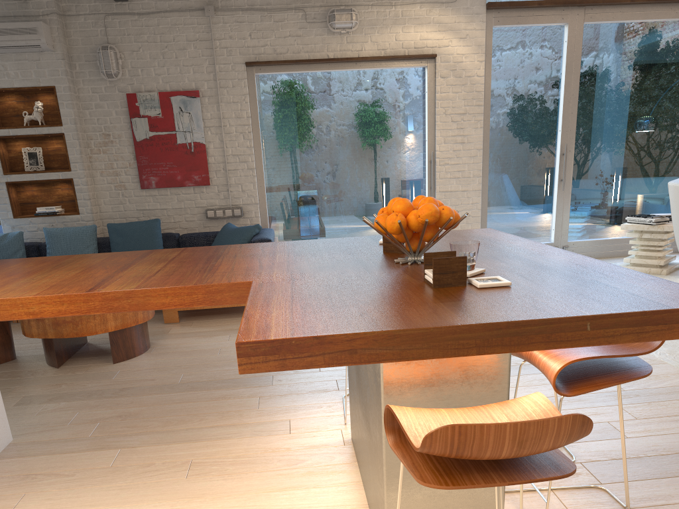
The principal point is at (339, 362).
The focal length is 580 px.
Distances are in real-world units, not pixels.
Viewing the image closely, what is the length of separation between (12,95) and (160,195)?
1.70 meters

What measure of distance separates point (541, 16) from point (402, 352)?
21.2 ft

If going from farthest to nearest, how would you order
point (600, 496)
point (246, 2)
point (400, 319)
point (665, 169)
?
point (665, 169), point (246, 2), point (600, 496), point (400, 319)

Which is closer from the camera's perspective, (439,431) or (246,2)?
(439,431)

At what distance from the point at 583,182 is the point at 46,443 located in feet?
20.9

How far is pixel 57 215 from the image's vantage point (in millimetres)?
6156

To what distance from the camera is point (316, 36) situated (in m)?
6.00

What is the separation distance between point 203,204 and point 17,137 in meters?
1.94

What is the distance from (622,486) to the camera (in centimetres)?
227

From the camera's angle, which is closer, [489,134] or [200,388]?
[200,388]

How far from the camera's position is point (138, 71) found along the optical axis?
5950mm

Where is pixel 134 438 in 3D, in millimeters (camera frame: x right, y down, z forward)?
(-1038, 385, 2922)

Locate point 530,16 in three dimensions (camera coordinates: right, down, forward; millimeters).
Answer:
(2030, -3686, 6156)

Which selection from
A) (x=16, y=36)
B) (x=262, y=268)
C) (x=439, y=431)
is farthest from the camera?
(x=16, y=36)

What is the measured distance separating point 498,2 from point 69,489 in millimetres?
6227

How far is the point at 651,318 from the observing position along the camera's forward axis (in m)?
1.27

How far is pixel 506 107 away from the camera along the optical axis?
648 cm

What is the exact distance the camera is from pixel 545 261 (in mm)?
1901

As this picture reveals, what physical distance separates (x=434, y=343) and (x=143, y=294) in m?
1.02

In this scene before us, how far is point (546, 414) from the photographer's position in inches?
53.5

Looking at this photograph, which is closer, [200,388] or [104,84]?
[200,388]

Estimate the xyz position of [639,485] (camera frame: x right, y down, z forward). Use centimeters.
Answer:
(118, 48, 227)

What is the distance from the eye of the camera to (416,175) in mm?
6629
